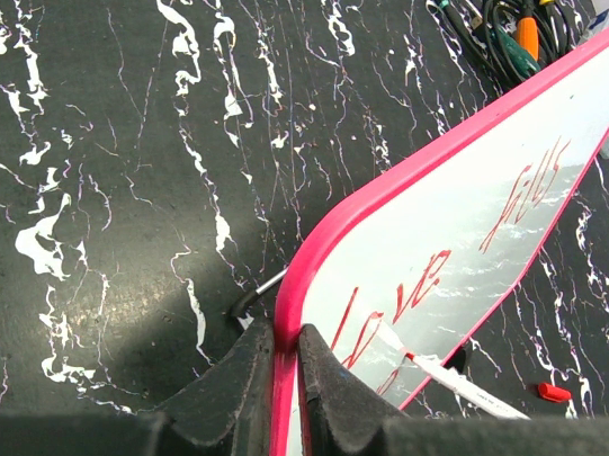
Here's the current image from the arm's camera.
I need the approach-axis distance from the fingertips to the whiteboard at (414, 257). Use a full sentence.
Depth-wise, along the approach, the whiteboard at (414, 257) lies in front of the fingers by 4.1 cm.

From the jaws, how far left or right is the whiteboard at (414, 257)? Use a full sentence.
Seen from the wrist camera, the whiteboard at (414, 257) is offset from the fingertips by 4.9 cm to the right.

